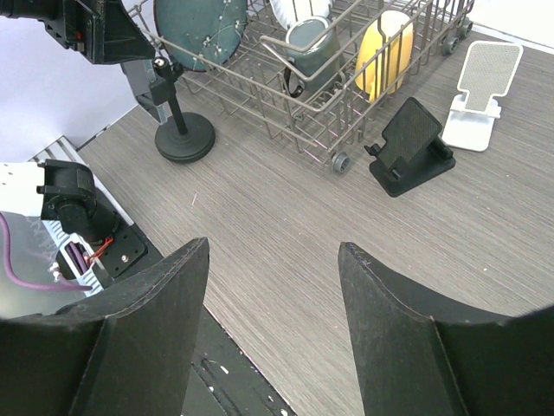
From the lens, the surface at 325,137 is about 23.3 in away.
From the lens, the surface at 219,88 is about 28.1 in away.
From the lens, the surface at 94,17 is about 12.9 in away.
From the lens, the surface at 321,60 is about 21.0 in away.
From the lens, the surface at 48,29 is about 14.2 in away.
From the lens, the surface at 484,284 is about 16.5 in away.
